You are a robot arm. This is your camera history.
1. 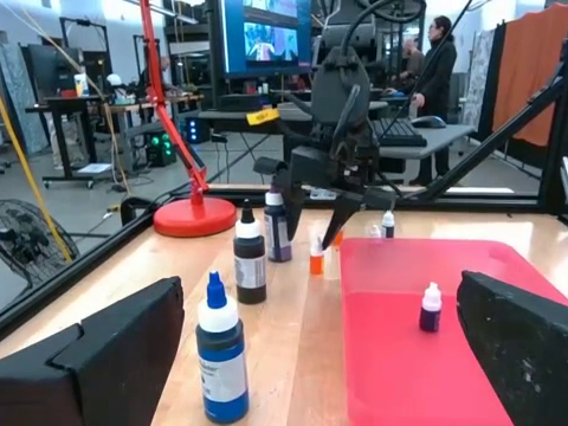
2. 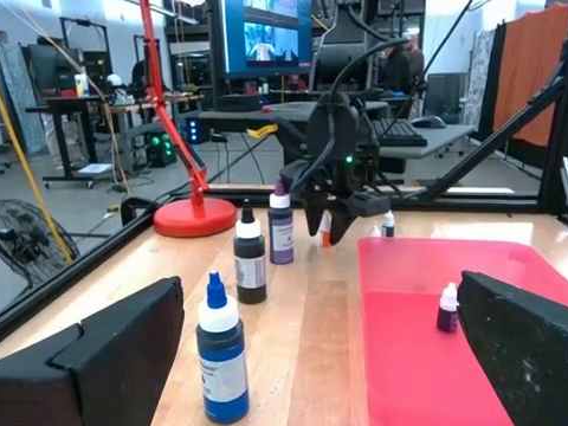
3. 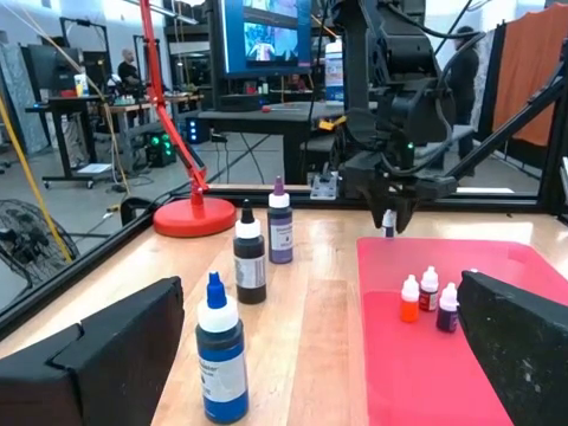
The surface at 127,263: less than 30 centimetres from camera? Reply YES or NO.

NO

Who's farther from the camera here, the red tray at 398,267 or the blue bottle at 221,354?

the red tray

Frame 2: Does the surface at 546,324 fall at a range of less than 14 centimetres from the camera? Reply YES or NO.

YES

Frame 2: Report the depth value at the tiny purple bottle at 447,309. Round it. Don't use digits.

thirty-eight centimetres

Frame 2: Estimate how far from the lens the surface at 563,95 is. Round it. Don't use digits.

sixty-five centimetres

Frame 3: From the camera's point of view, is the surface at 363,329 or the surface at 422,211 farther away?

the surface at 422,211

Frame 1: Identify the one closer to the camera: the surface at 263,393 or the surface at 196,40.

the surface at 263,393

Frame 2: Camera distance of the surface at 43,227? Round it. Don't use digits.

one hundred sixty-four centimetres

